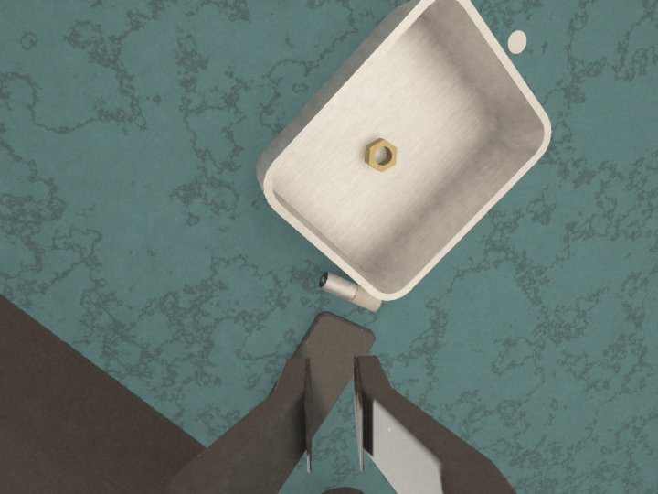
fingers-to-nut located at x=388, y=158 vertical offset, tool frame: Up 4.0 cm.
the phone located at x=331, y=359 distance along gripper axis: 29.7 cm.
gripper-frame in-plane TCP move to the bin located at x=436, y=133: Right 10.4 cm, up 6.3 cm.
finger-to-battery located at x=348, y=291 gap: 30.0 cm.
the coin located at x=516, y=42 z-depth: 40.5 cm.
